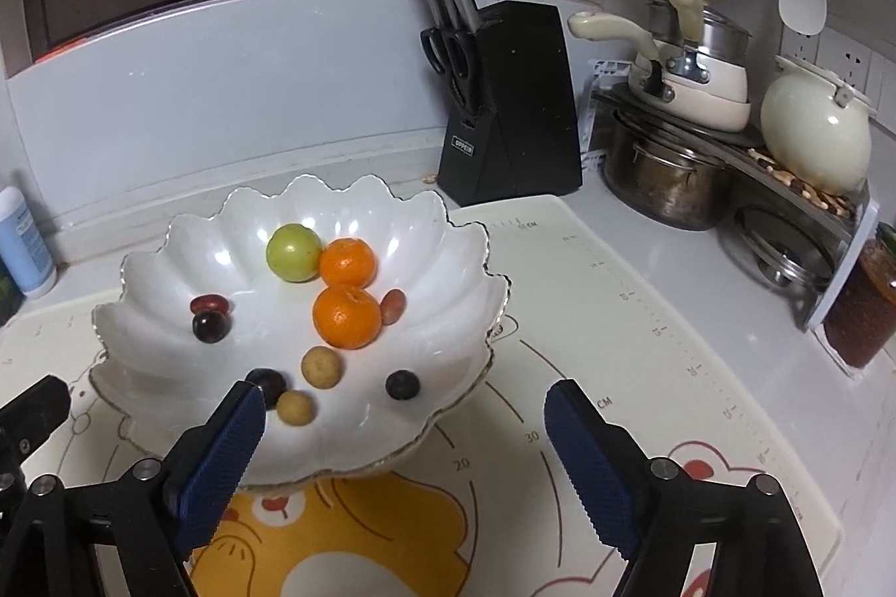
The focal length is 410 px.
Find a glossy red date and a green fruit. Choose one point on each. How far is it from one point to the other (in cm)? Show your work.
Glossy red date: pixel (210, 305), depth: about 29.6 cm
Green fruit: pixel (293, 254), depth: about 32.1 cm
Gap across the image: about 7.5 cm
Depth gap = 32.1 - 29.6 = 2.5 cm
Straight-line distance = sqrt(gap across the image^2 + depth gap^2) = sqrt(7.5^2 + 2.5^2) = 7.9 cm
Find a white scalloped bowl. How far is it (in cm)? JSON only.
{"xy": [148, 281], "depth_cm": 28.2}
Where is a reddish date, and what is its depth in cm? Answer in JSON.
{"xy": [393, 305], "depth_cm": 30.1}
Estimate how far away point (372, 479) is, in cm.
21.7
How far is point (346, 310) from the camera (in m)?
0.267
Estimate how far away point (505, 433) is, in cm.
24.0
